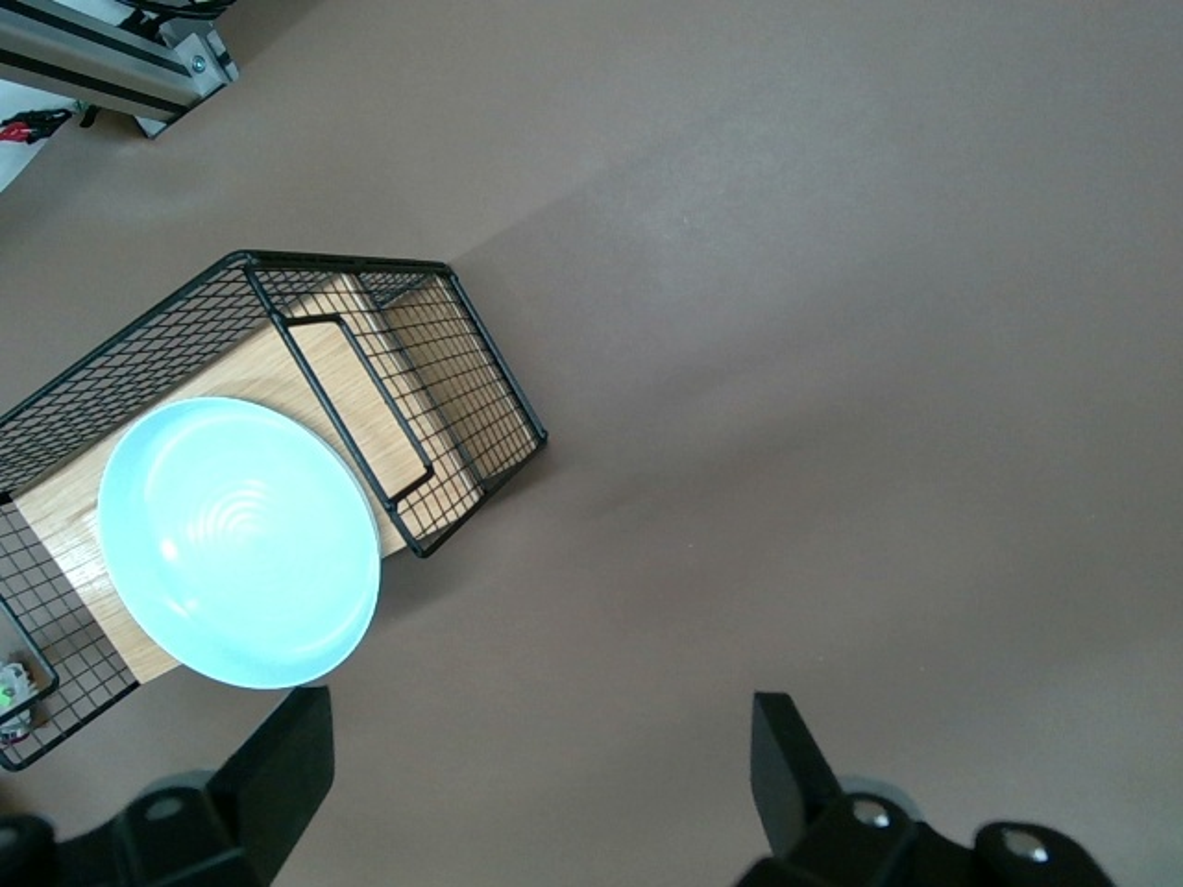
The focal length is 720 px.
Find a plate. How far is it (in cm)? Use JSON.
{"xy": [235, 522], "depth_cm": 43.4}
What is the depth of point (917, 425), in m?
0.504
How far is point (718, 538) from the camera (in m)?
0.549
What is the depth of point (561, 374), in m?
0.540
